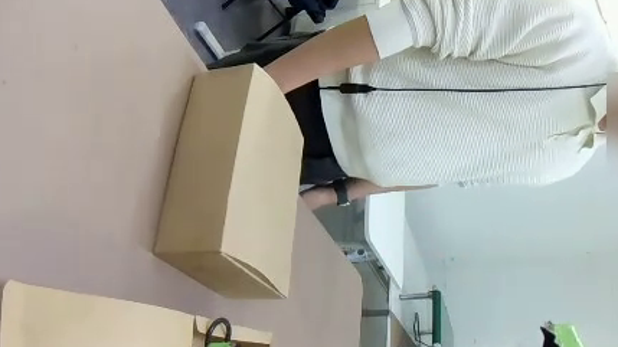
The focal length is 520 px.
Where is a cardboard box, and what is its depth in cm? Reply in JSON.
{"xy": [228, 219], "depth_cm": 52.5}
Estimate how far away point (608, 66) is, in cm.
86.6
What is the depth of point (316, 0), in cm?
230.6
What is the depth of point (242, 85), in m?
0.587
